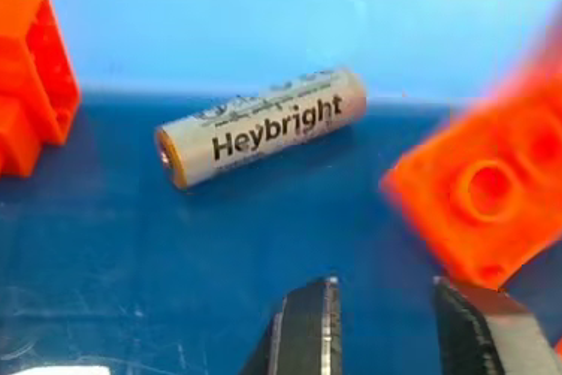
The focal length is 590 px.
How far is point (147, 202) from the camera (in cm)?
14.6
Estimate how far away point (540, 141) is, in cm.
13.0
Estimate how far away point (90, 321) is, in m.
0.130
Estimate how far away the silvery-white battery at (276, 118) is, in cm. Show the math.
Actual size ≈ 5.5 cm
Endpoints: (162, 161), (362, 87)
Size in the image = √((362 - 162)² + (161 - 87)²) = 213 px
Distance = focal length · actual size / size in the image = 590 · 5.5 / 213 = 15.2 cm
